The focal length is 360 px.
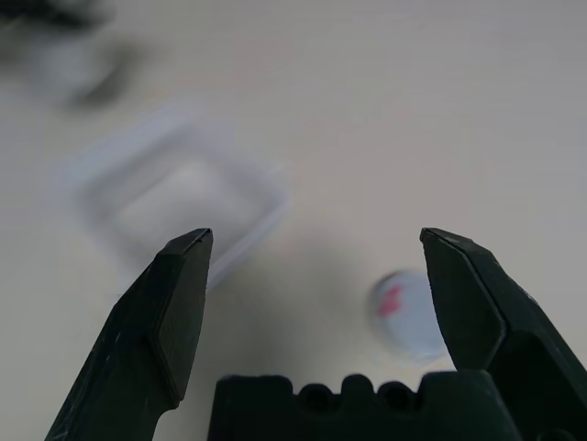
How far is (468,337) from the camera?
9.0cm

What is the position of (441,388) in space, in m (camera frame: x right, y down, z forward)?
(0.026, 0.029, 0.061)

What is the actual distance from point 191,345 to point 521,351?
0.076 metres

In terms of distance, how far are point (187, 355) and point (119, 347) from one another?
2.3cm

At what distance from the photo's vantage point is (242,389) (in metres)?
0.063

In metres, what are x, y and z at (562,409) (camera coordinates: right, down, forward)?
(0.050, 0.035, 0.065)

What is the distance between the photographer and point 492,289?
0.083 meters

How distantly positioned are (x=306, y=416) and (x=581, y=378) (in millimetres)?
50

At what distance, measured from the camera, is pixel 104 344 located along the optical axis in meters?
0.070

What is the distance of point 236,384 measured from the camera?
64 millimetres

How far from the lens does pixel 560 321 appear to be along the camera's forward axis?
0.677 feet

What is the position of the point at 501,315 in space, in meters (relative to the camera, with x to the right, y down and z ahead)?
(0.047, 0.021, 0.077)

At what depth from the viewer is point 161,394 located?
8.0 centimetres

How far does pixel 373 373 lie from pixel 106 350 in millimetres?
152

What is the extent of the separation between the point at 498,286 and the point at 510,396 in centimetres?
2.4

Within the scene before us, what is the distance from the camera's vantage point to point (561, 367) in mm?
66

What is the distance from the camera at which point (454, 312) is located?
0.322 feet

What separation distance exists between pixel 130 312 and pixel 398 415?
2.23 inches
